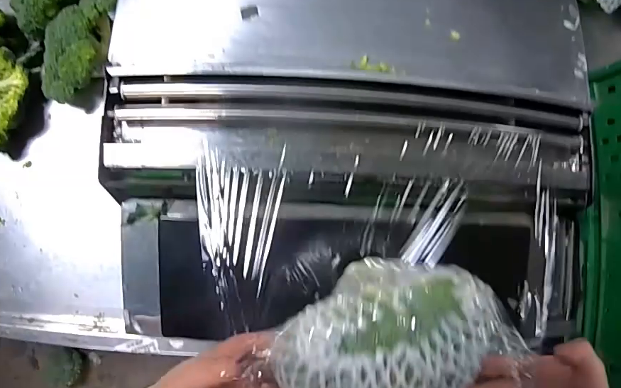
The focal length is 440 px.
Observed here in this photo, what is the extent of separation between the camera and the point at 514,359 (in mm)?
277

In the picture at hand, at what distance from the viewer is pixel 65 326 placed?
50.5cm

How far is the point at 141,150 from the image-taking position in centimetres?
37.9

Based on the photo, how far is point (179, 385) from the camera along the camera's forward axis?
255 millimetres

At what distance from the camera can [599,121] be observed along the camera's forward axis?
0.49 m

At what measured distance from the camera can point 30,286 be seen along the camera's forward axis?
52.0 cm

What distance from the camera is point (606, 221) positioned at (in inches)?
19.27
